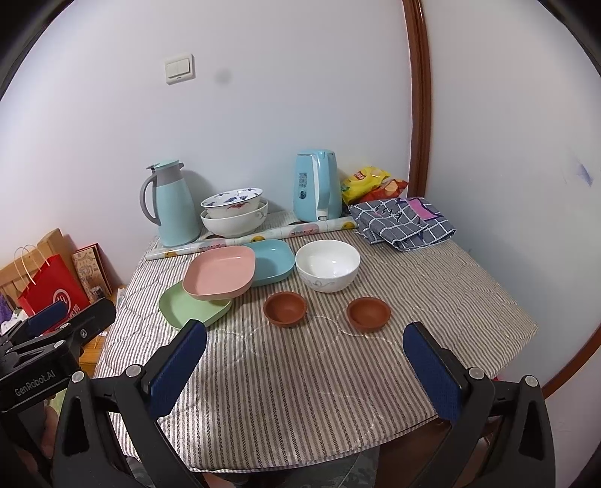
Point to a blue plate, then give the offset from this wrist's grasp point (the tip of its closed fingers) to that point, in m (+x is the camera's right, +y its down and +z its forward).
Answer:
(274,261), offset (-0.069, -0.024, 0.386)

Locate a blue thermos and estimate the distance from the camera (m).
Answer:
(175, 205), 0.546 m

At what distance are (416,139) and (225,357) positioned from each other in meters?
0.896

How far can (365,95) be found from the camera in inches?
24.45

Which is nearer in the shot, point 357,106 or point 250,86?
point 250,86

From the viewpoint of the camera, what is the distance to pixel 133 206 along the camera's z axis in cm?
61.5

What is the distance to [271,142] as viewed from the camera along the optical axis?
646 mm

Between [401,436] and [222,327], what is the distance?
0.332m

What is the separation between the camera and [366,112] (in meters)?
0.657

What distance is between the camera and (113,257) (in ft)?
2.209

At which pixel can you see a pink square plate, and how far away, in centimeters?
(220, 276), 43.9 centimeters

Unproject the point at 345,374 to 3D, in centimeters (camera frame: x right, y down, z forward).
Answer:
(5.8, 16.9, 29.6)

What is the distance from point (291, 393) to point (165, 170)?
1.930 feet

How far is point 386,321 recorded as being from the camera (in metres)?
0.335

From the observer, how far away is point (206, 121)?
0.557 m

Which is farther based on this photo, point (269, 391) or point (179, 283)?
point (179, 283)

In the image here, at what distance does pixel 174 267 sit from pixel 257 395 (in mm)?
400

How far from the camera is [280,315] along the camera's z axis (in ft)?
1.271

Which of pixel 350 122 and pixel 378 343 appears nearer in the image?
pixel 378 343

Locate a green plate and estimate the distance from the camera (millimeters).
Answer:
(188, 306), 406 millimeters

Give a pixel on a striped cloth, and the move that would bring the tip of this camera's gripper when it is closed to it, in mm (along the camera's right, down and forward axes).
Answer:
(301, 375), offset (-7, 134, 169)

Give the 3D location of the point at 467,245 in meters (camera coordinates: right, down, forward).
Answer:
(0.538, -0.035, 0.631)

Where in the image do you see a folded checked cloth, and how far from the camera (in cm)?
[402,222], 59.0 cm
